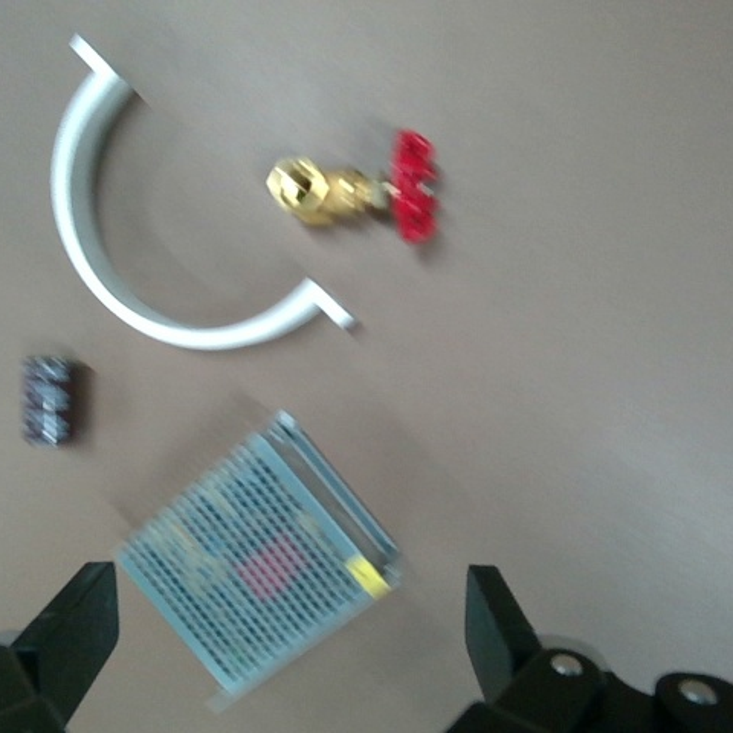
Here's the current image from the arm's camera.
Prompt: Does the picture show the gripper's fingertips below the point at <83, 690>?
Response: No.

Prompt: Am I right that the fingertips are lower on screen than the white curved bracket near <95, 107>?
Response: Yes.

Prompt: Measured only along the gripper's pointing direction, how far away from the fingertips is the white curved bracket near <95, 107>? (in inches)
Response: Still 6.2 inches.

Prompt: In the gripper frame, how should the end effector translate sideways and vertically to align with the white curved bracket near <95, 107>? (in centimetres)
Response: You'd move 11.1 centimetres to the left and 18.7 centimetres up.

